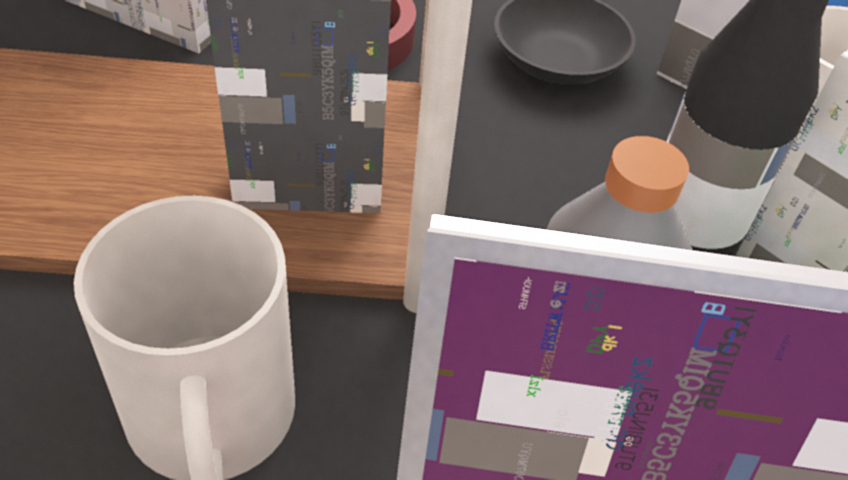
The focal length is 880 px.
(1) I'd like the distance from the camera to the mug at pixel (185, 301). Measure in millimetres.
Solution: 448 millimeters.
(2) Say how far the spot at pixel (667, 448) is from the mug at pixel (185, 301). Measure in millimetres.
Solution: 257 millimeters.
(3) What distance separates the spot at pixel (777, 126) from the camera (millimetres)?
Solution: 427 millimeters.
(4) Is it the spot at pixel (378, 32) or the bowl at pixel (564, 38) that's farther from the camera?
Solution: The bowl at pixel (564, 38).
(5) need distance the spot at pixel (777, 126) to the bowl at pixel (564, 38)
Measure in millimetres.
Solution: 276 millimeters.
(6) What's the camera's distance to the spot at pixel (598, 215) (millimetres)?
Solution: 360 millimeters.
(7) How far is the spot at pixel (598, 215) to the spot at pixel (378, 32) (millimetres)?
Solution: 150 millimeters.
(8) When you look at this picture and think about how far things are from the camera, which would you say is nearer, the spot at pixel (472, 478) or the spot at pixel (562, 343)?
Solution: The spot at pixel (562, 343).
